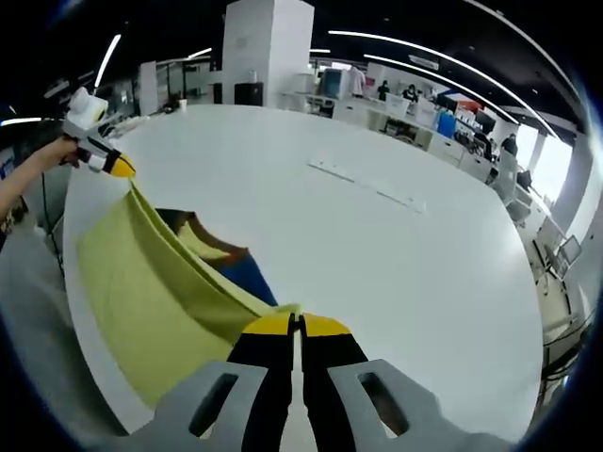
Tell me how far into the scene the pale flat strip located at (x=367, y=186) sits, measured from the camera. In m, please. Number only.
0.415
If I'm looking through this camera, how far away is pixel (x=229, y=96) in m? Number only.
2.611
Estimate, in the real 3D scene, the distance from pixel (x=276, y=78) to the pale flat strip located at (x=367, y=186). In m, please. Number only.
2.768
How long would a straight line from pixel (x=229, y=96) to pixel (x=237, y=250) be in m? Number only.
3.363
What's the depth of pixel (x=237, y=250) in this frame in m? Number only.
0.254
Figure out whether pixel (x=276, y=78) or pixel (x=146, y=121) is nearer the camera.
pixel (x=146, y=121)
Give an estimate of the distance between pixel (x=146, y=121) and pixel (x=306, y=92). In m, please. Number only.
1.915
